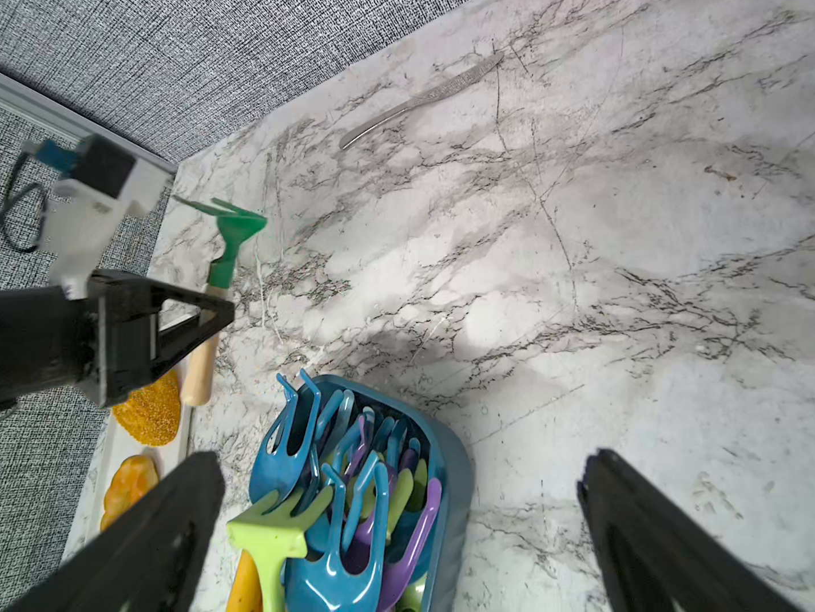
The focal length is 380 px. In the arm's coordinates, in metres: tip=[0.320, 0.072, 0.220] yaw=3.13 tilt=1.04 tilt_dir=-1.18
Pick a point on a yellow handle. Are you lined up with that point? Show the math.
Yellow handle: pixel (199, 364)
Where the gripper would land if it went straight down: (581, 467)
Offset right in the image ~ -0.237 m
Offset up in the image ~ 0.062 m
Image right, in the arm's axes = (cos(yaw), sin(yaw)) = (cos(3.13), sin(3.13)) = (-1.000, 0.012)
Image up, in the arm's axes = (-sin(yaw), cos(yaw)) = (-0.012, -1.000)
Move = offset right * image right + offset up * image up = -0.237 * (-1.000, 0.012) + 0.062 * (-0.012, -1.000) = (0.236, -0.065) m
Target = tip + move = (0.320, 0.072) + (0.236, -0.065) = (0.556, 0.007) m
Length of the move = sqrt(0.236**2 + (-0.065)**2) = 0.245 m
Lined up (within 0.02 m)? 0.245 >= 0.02, so no
